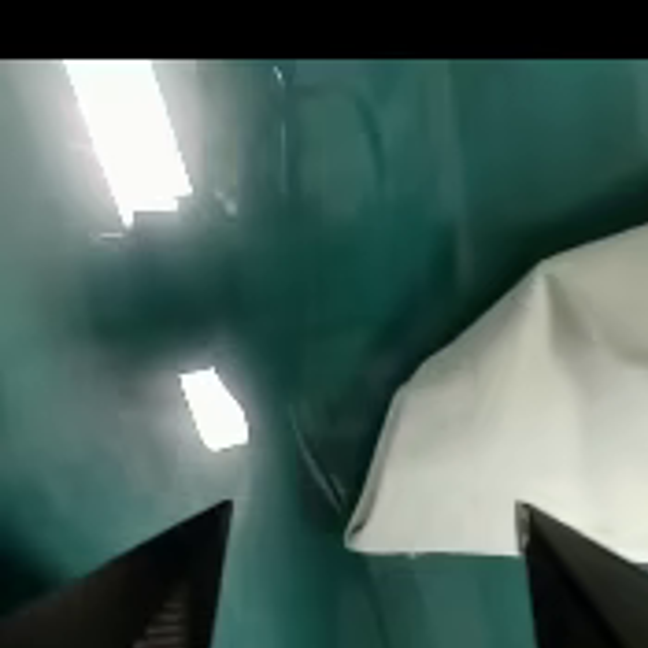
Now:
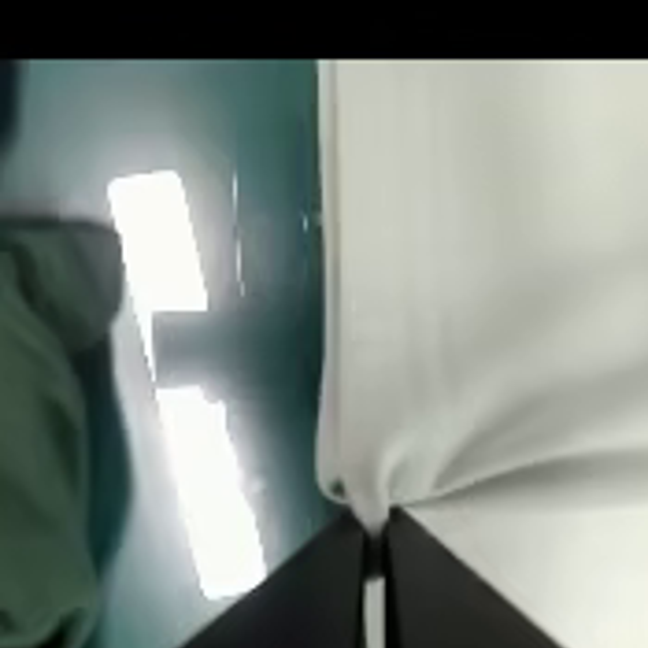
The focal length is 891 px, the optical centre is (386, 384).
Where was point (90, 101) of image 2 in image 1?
out of view
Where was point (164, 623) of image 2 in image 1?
[27, 367]
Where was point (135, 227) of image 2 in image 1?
out of view
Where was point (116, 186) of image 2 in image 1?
out of view
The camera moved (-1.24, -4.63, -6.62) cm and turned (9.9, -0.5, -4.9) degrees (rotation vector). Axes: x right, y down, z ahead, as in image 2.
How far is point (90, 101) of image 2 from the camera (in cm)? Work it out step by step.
Match in image 1: out of view, so can't triangulate
Estimated depth ≈ 22.8 cm
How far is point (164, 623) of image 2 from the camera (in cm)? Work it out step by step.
Match in image 1: (27, 367)
Lens distortion: small
With the camera's turn undone = (27, 367) rotated by (-9.9, 0.5, 4.9) degrees = (29, 491)
Shift in x = 29 - 164 = -135 px
Pixels from centre = 29 - 386 = -357 px
Depth = (focal length × move right - pixels from centre × move ahead) / shift = (891 × (-1.24) - (-357) × (-6.62)) / (-135) = (-1104.84 - 2363.34) / (-135) = -3468.18 / (-135) = 25.7 cm
